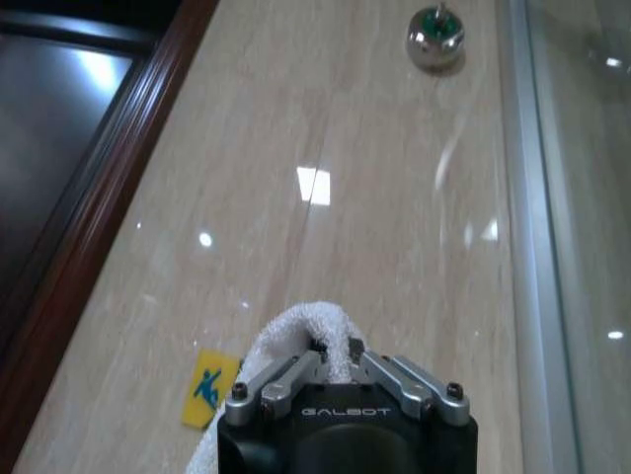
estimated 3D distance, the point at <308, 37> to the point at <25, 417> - 55.0 cm
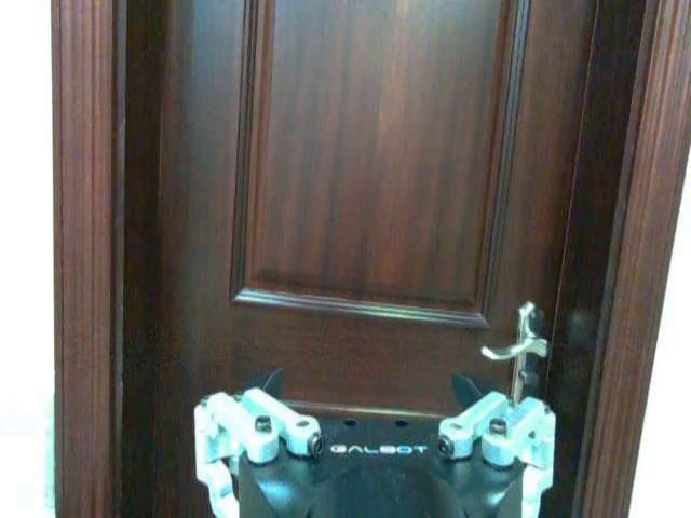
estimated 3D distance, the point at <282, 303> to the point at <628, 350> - 50.0 cm
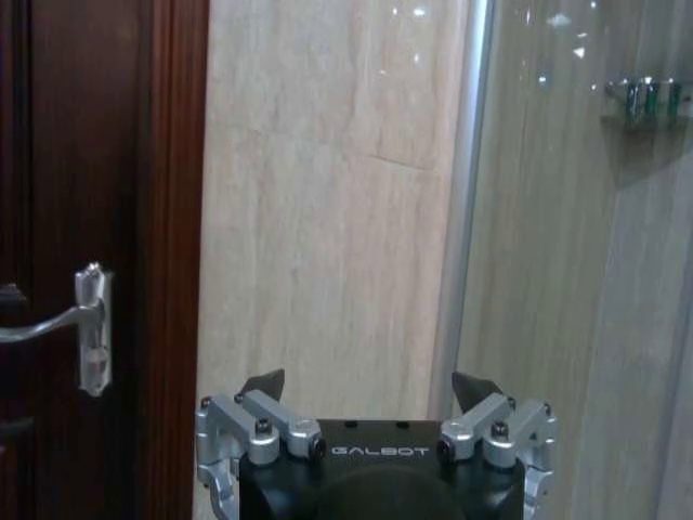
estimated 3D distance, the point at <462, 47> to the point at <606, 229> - 75.0 cm
